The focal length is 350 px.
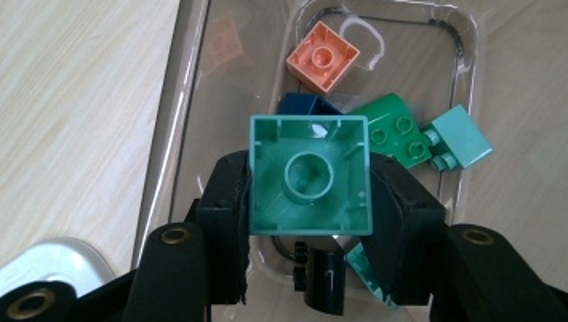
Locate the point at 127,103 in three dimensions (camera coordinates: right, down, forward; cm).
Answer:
(-11.3, -4.1, 24.6)

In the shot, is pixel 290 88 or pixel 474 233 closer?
pixel 474 233

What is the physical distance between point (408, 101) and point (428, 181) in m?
0.05

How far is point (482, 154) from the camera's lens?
0.625 ft

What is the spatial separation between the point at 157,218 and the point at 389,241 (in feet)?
0.22

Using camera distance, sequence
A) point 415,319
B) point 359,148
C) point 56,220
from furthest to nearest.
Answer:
point 56,220 → point 415,319 → point 359,148

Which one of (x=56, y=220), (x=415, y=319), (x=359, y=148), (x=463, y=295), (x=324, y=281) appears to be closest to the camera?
(x=463, y=295)

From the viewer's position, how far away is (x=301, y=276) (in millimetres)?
203

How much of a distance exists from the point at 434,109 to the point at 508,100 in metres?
0.05

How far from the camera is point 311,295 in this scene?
19.0 centimetres

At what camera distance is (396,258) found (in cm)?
7.7

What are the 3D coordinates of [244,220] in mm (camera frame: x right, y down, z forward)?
(-10, 15, 86)

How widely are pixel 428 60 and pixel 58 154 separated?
0.27m

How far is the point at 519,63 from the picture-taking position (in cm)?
23.1

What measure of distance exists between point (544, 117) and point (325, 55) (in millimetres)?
147

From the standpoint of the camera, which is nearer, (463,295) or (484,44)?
(463,295)

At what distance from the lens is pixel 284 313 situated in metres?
0.23

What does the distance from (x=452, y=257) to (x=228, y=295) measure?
48mm

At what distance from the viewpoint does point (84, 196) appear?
0.24 meters

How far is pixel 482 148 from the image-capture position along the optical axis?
0.626ft

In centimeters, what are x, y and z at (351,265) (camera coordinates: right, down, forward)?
(4.0, 6.2, 20.7)

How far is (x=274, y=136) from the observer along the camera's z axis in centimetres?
11.0

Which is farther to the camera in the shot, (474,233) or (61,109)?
(61,109)
